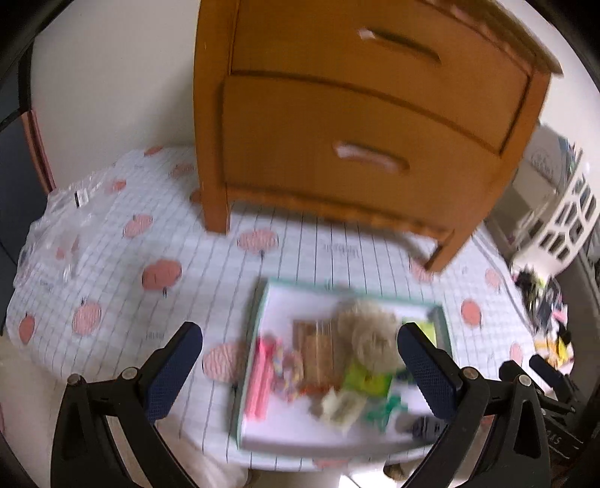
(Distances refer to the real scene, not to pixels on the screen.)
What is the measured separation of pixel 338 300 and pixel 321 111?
25.3 cm

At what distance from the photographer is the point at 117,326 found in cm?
25.3

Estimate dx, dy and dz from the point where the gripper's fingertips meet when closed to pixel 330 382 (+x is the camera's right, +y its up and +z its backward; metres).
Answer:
(0.039, -0.120, -0.118)

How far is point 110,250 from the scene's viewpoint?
0.333m

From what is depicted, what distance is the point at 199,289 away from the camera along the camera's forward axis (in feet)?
1.006

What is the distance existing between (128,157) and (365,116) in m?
0.770

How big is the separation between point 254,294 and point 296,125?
0.227 m

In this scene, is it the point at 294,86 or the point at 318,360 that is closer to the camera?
the point at 294,86

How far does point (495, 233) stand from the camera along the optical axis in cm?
53.7

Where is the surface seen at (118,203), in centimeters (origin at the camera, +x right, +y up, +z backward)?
(-43.3, 12.6, -41.9)

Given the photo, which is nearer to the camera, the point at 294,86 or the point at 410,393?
the point at 294,86

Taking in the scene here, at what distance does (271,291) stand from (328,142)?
21.3cm

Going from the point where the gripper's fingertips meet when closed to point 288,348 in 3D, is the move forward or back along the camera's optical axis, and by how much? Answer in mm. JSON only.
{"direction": "forward", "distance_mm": 143}

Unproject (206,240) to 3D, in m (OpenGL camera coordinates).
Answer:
(-0.155, 0.026, -0.365)

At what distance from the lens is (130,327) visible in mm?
259

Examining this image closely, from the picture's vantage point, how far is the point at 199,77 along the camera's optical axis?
19.1 cm

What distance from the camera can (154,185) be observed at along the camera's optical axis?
46.4cm

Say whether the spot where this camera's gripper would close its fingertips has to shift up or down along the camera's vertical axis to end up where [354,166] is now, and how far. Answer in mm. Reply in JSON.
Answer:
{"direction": "up", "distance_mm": 145}

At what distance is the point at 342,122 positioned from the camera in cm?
22.5

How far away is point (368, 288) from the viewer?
0.357m

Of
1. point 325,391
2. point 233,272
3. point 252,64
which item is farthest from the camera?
point 233,272

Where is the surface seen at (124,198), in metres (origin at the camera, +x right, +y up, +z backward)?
(-0.423, 0.138, -0.431)

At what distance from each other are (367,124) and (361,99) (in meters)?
0.031

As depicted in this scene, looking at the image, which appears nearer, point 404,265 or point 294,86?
point 294,86

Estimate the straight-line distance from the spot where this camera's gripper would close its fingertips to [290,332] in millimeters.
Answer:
171

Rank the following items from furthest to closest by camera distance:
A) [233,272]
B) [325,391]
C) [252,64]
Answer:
1. [233,272]
2. [325,391]
3. [252,64]
